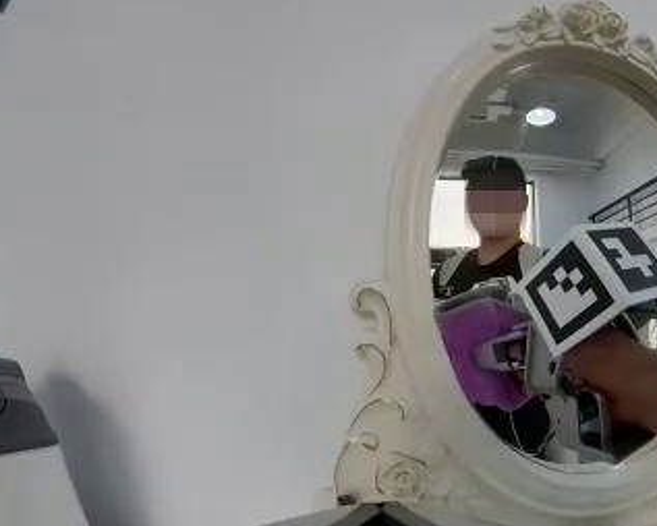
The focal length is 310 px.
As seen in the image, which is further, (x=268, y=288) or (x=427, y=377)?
(x=268, y=288)

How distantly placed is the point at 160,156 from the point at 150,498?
0.58m

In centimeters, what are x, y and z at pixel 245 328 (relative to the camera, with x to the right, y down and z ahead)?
(-10.8, 8.0, 39.7)

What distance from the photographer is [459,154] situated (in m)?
0.39

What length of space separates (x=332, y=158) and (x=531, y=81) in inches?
11.68

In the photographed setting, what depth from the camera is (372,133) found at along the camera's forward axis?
1.254 ft

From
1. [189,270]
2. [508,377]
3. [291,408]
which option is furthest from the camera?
[189,270]

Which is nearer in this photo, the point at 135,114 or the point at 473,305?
the point at 473,305

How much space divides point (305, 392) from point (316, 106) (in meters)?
0.36

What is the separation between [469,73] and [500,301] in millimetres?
286

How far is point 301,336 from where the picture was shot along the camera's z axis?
368 mm

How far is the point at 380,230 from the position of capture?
357 millimetres

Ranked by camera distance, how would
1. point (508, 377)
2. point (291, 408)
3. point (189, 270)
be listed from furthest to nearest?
point (189, 270) → point (291, 408) → point (508, 377)

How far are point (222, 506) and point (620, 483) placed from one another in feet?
1.91

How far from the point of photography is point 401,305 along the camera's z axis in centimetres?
33.3

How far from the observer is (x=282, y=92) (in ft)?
1.43

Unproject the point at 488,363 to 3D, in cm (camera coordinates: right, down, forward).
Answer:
(15.7, 9.3, 27.0)

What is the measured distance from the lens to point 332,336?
1.163 ft

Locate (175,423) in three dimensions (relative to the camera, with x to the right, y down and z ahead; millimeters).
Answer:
(-246, 231, 424)

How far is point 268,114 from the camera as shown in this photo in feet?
1.43

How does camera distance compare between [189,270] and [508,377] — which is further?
[189,270]

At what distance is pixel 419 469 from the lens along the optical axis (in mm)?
293

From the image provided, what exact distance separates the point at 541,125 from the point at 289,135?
33.3 cm
